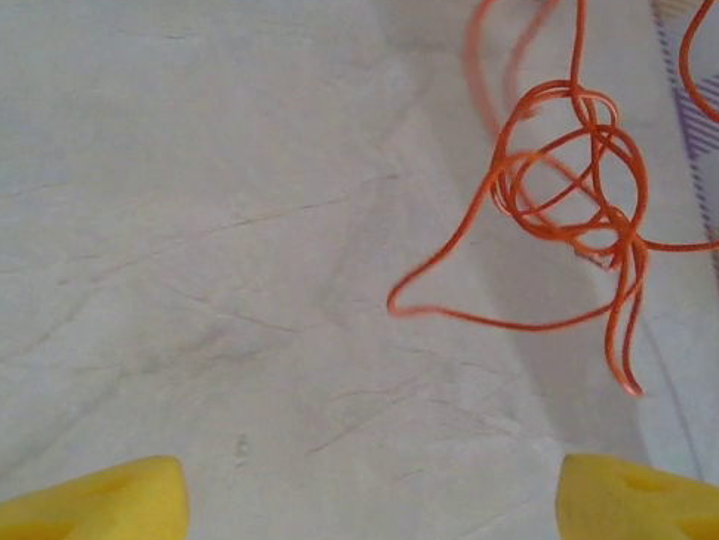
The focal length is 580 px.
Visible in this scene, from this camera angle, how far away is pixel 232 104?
0.248 m

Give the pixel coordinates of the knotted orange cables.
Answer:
[567, 189]

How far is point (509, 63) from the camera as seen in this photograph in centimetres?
41.2

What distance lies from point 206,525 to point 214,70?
0.179 metres

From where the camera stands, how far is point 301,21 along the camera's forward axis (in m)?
0.284

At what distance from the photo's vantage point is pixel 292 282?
25.1cm

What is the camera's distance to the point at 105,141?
0.209 metres

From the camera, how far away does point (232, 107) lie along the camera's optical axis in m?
0.248

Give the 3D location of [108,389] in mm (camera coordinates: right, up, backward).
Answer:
(-83, -40, -194)

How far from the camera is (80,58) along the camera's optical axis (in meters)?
0.209

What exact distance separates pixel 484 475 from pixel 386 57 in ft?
0.766

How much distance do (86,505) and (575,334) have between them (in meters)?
0.375

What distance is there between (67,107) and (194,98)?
5.1 centimetres

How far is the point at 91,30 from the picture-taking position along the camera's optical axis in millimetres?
213

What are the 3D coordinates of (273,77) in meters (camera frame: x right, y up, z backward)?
(-0.039, 0.088, -0.266)

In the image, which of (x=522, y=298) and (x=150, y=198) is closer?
(x=150, y=198)

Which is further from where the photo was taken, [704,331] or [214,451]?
[704,331]

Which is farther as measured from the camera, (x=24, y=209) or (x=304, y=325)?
(x=304, y=325)
